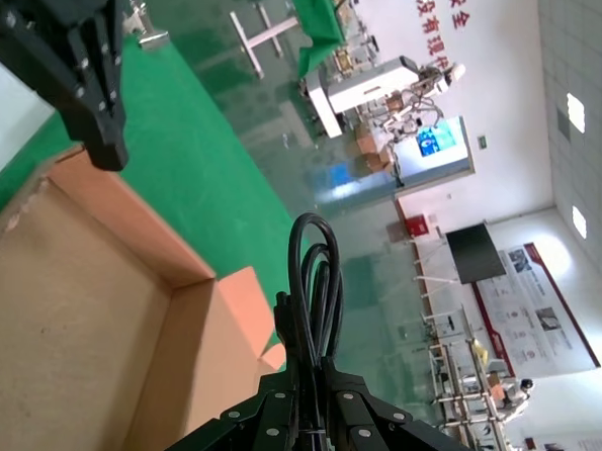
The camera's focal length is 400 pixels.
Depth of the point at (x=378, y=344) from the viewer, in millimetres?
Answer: 3684
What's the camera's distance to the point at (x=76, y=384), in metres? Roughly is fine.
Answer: 0.29
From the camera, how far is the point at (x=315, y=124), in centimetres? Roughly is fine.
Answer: 451
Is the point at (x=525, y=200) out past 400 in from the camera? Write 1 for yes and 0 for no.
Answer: 0
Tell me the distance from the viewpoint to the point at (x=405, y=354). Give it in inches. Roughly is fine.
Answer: 169
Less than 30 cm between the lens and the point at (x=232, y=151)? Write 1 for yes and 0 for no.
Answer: 0
